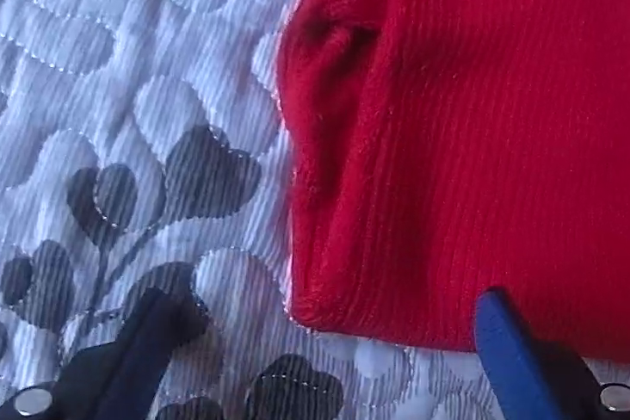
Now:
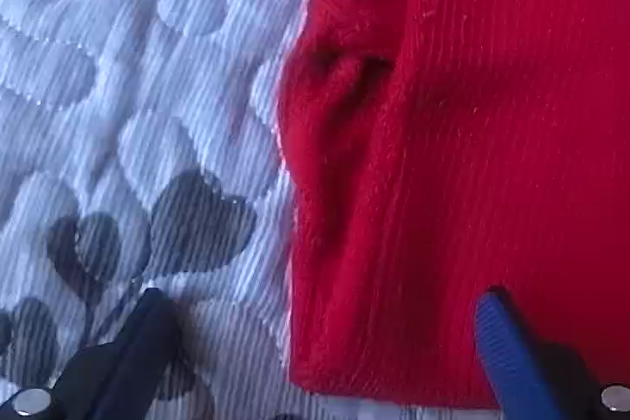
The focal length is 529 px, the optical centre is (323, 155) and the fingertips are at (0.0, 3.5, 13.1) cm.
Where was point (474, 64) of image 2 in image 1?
[453, 33]
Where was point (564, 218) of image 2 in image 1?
[541, 174]
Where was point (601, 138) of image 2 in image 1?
[574, 103]
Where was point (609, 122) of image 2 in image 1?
[582, 90]
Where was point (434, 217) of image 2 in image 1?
[420, 168]
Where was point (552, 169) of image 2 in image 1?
[528, 130]
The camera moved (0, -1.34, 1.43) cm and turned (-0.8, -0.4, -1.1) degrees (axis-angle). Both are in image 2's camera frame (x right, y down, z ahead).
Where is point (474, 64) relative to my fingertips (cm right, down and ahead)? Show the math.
Match in image 1: (453, 33)
Lens distortion: too large to triangulate
Estimated depth ≈ 13.9 cm
Right of the camera ≈ 4.1 cm
Down from the camera ≈ -2.5 cm
Offset = (right, down, depth) - fingertips = (4.1, -2.5, 13.9) - (0.0, 3.5, 13.1) = (4.1, -6.0, 0.8) cm
Is that point where the fingertips would close? no
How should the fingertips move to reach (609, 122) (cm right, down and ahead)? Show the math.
Match in image 1: (582, 90)
Lens distortion: too large to triangulate
Estimated depth ≈ 15.6 cm
Right of the camera ≈ 9.4 cm
Down from the camera ≈ -1.1 cm
Offset = (right, down, depth) - fingertips = (9.4, -1.1, 15.6) - (0.0, 3.5, 13.1) = (9.4, -4.6, 2.5) cm
Is that point where the fingertips would close? no
